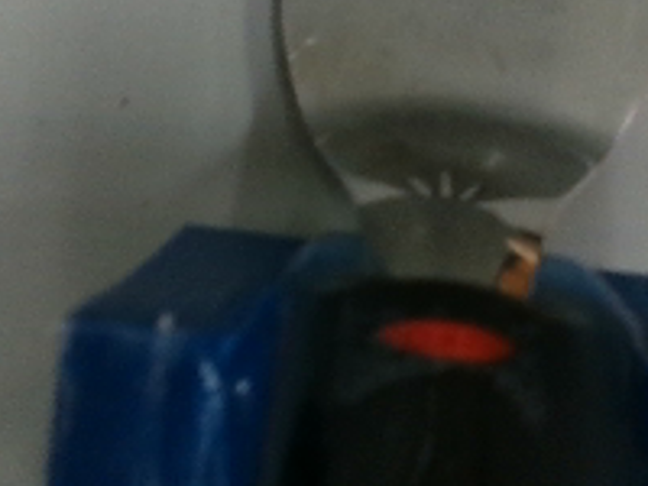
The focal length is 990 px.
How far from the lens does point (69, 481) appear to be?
0.058m

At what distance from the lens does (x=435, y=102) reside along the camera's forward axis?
103 mm

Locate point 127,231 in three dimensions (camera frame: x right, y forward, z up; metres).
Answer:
(-0.022, 0.112, 0.001)

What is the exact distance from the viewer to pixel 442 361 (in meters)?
0.070

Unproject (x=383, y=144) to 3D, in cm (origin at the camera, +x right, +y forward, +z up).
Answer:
(0.6, 10.1, 1.0)

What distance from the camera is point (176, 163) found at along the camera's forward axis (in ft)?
0.370

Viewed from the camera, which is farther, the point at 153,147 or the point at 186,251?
the point at 153,147

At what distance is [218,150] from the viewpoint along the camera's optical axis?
4.43 inches

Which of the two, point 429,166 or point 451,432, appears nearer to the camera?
point 451,432

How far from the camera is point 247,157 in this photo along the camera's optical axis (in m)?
0.112

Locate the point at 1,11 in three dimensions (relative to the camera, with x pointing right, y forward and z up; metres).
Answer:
(-0.038, 0.116, 0.027)

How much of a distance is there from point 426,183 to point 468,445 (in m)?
0.038

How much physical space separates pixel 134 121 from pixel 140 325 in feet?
0.194

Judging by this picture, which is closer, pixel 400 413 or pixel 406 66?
pixel 400 413

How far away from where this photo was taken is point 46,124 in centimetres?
11.4

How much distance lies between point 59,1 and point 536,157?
0.058 m

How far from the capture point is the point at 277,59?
0.113 m

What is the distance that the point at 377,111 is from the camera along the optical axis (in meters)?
0.103

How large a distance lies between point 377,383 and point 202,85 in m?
0.055

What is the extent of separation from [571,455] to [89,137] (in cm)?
7.0

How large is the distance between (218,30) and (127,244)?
0.088ft
